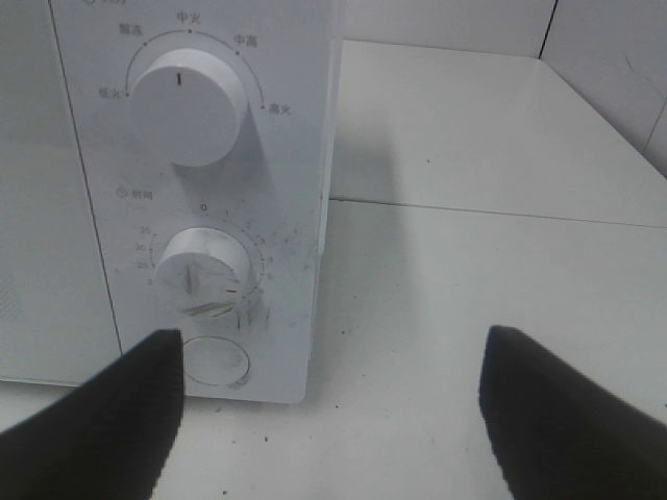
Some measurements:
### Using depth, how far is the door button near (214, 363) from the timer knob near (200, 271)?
Somewhere around 7.2cm.

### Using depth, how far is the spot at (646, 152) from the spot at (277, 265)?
Somewhere around 61.5cm.

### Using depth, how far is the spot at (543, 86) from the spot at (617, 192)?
Somewhere around 36.1cm.

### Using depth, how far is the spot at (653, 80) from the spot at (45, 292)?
Somewhere around 71.2cm.

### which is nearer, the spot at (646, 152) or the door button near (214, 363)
Closer: the door button near (214, 363)

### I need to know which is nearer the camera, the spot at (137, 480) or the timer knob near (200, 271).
The spot at (137, 480) is in front.

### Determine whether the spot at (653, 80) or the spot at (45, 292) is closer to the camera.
The spot at (45, 292) is the nearer one.

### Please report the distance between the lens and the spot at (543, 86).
86.7cm.

